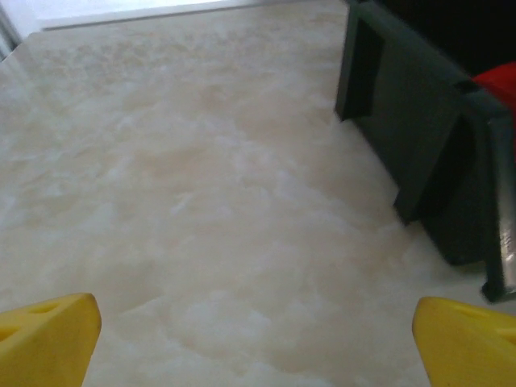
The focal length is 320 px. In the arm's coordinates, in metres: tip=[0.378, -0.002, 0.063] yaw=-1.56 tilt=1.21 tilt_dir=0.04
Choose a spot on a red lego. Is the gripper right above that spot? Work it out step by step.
Red lego: pixel (495, 81)
Where the gripper would land: (262, 362)
Offset right in the picture ~ 0.127 m
Offset up in the picture ~ 0.122 m
Picture right, in the arm's axes = (cos(yaw), sin(yaw)) = (cos(-1.56), sin(-1.56)) = (0.011, -1.000)
Picture up, in the arm's axes = (-sin(yaw), cos(yaw)) = (1.000, 0.011)
Move = offset right * picture right + offset up * picture up = 0.127 * (0.011, -1.000) + 0.122 * (1.000, 0.011) = (0.123, -0.126) m
New position = tip + move = (0.378, -0.002) + (0.123, -0.126) = (0.501, -0.128) m
Length of the move = sqrt(0.123**2 + (-0.126)**2) = 0.176 m
Lined up (within 0.02 m)? 0.176 >= 0.02, so no
